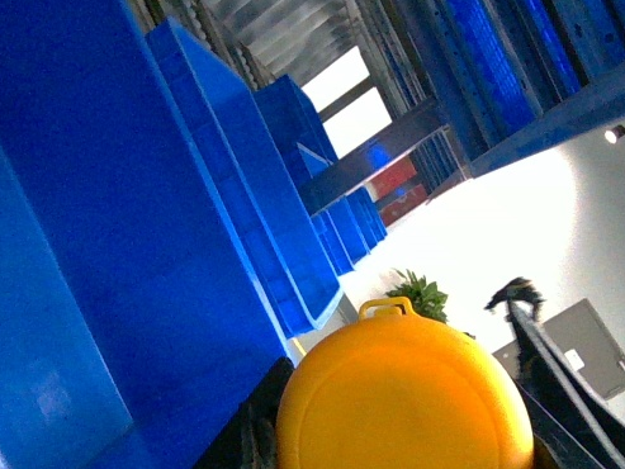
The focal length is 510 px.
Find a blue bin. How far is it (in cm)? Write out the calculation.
Location: (304, 309)
Edges: (180, 27), (322, 325)
Size in the image = √((322 - 180)² + (325 - 27)²) = 330 px
Actual size ≈ 42.7 cm
Depth = focal length · actual size / size in the image = 510 · 42.7 / 330 = 66.0 cm
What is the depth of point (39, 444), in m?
0.372
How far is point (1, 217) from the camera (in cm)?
43.1
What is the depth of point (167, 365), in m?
0.466
